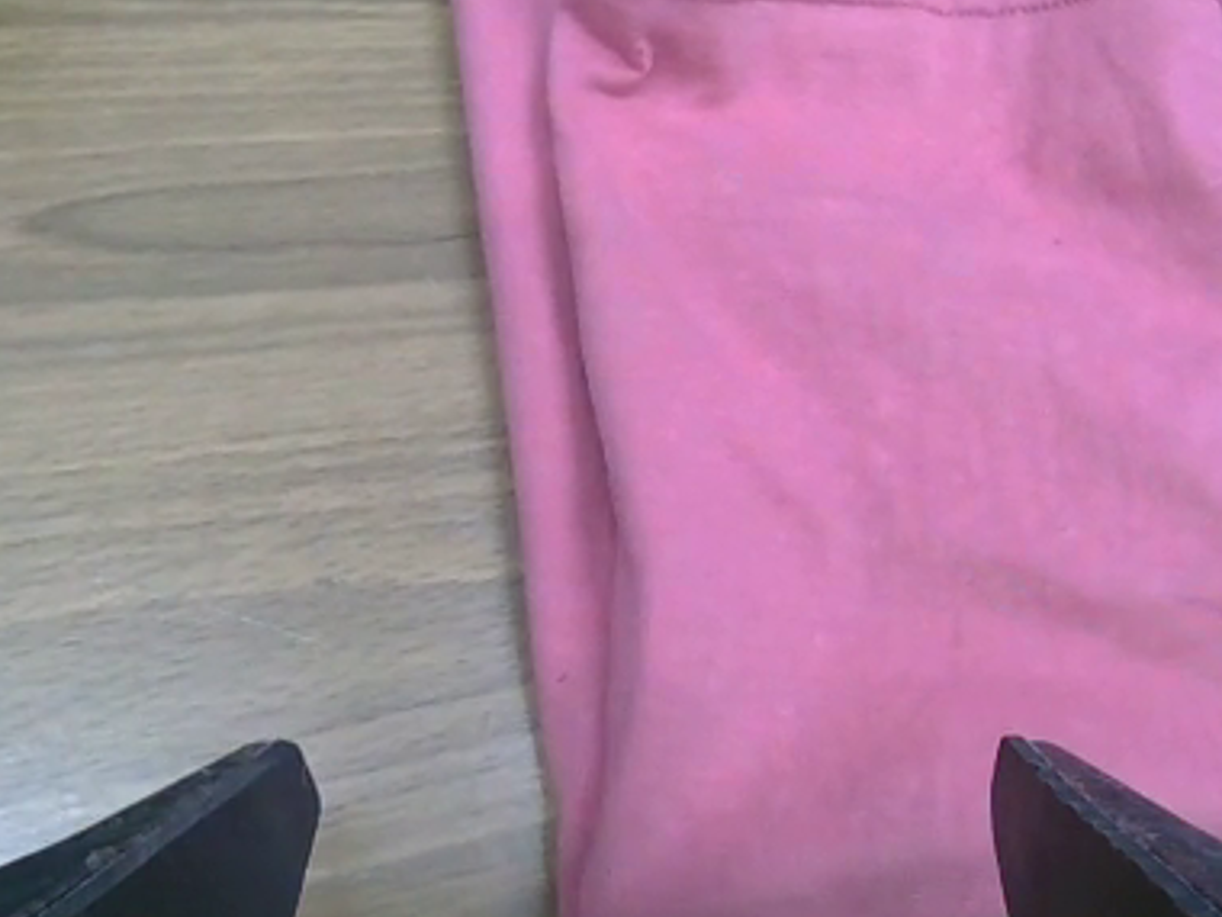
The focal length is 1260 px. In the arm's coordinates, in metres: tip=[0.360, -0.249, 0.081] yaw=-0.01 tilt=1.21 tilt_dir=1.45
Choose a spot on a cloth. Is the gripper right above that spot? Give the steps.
Cloth: at (1037, 255)
Where the gripper would land: (559, 834)
Offset right in the picture ≈ 0.090 m
Offset up in the picture ≈ 0.115 m
Picture right, in the arm's axes = (cos(yaw), sin(yaw)) = (cos(-0.01), sin(-0.01)) = (1.000, -0.010)
Picture up, in the arm's axes = (-sin(yaw), cos(yaw)) = (0.010, 1.000)
Move = offset right * picture right + offset up * picture up = 0.090 * (1.000, -0.010) + 0.115 * (0.010, 1.000) = (0.091, 0.114) m
Goal = tip + move = (0.360, -0.249) + (0.091, 0.114) = (0.451, -0.135) m
Distance to move = sqrt(0.091^2 + 0.114^2) = 0.146 m
Lined up (within 0.02 m)? 0.146 >= 0.02, so no
